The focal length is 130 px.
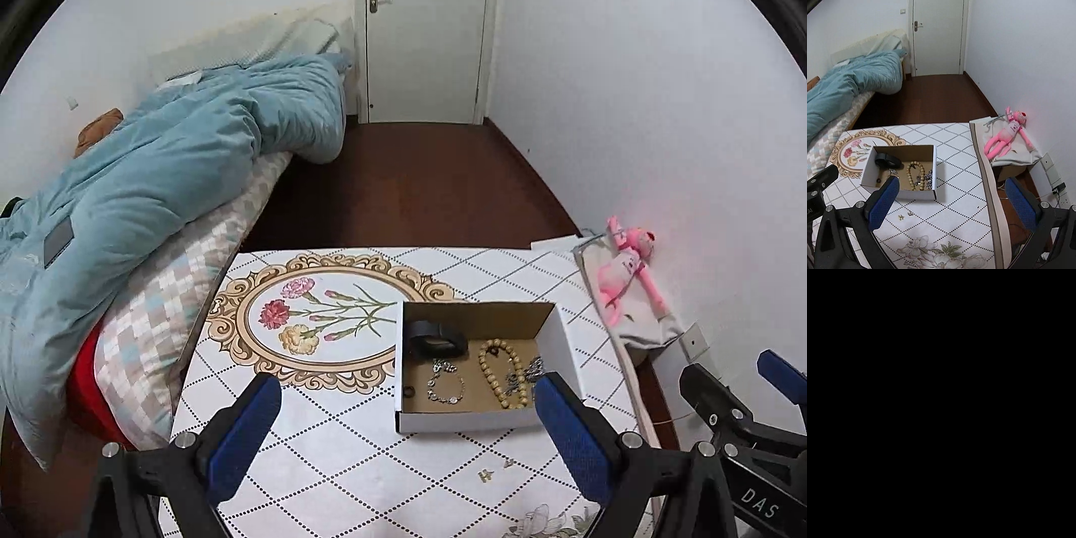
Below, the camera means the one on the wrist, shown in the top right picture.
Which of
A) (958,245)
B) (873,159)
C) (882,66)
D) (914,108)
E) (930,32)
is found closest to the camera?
(958,245)

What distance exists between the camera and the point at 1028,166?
0.70 m

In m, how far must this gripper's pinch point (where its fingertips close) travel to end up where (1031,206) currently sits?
0.08

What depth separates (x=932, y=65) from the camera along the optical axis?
6.620 feet

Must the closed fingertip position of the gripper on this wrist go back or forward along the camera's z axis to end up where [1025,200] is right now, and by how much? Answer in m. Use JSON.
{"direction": "back", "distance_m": 0.064}

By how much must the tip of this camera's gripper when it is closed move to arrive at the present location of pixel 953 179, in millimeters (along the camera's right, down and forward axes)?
(20, 77, 199)

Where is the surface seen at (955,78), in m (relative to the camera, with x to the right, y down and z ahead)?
(0.216, -0.939, 2.004)

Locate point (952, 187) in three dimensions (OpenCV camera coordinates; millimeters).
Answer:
(28, 135, 310)

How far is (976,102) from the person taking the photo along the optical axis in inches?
56.92

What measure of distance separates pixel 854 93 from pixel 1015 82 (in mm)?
1088

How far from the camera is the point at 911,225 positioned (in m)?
0.24

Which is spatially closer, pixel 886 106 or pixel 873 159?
pixel 873 159

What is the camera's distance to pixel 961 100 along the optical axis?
147.8 cm

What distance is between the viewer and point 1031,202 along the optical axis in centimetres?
5.9

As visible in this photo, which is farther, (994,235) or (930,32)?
(930,32)

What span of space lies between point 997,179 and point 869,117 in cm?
137.6

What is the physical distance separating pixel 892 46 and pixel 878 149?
1950 millimetres

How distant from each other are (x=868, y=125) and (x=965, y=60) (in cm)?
182.4

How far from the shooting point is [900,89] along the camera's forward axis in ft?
5.71

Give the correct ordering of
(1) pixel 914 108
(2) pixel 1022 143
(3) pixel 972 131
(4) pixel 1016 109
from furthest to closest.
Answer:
(1) pixel 914 108, (4) pixel 1016 109, (2) pixel 1022 143, (3) pixel 972 131

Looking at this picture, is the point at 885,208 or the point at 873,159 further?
the point at 873,159

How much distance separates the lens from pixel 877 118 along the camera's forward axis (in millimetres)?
1272

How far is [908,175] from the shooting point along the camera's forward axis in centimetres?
32.7

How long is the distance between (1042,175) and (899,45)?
89.66 inches

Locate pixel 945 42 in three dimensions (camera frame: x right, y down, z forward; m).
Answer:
(0.023, -1.527, 1.714)

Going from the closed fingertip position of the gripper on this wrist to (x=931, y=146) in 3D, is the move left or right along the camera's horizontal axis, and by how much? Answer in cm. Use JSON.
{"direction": "left", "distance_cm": 3.6}

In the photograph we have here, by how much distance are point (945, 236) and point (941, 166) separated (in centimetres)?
19.5
